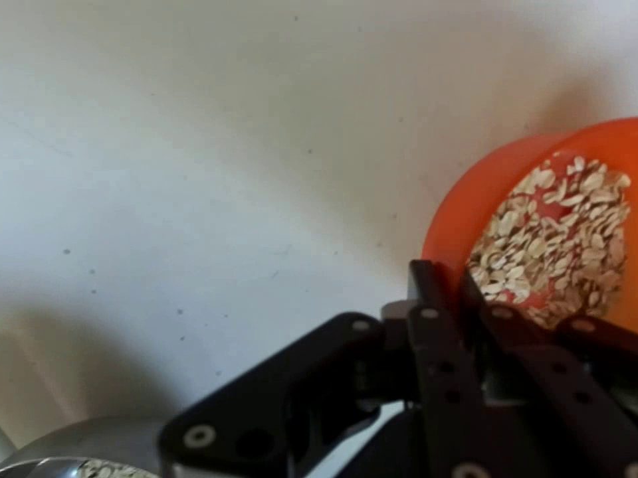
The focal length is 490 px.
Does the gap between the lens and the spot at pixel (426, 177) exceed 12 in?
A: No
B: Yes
A
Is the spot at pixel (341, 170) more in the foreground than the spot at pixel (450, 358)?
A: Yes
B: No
B
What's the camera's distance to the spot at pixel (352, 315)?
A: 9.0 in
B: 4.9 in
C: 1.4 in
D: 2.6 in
B
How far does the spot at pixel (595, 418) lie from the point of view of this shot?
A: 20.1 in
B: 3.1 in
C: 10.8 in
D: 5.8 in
B
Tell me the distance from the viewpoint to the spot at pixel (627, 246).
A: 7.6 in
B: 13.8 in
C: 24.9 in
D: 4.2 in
A
